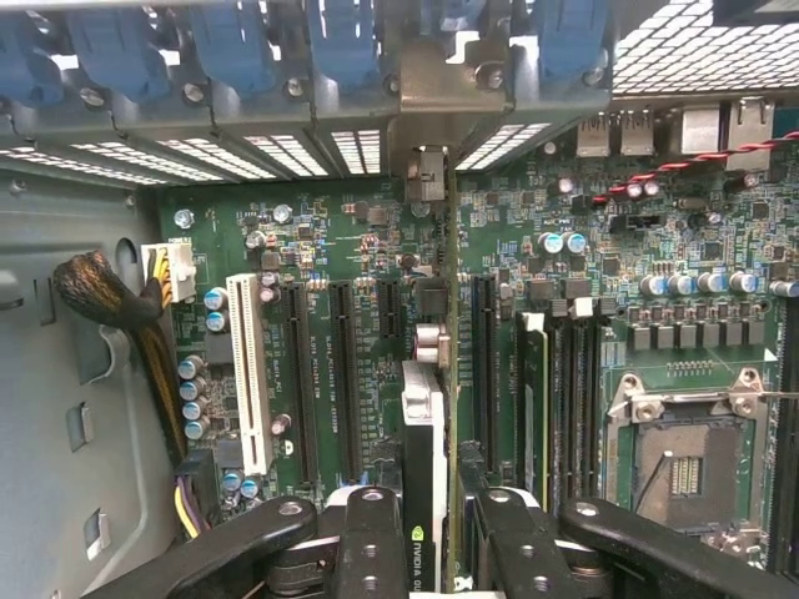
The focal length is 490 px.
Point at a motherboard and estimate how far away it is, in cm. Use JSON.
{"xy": [619, 336], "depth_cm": 22.2}
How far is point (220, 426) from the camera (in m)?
0.222
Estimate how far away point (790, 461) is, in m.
0.232
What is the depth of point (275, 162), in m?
0.157
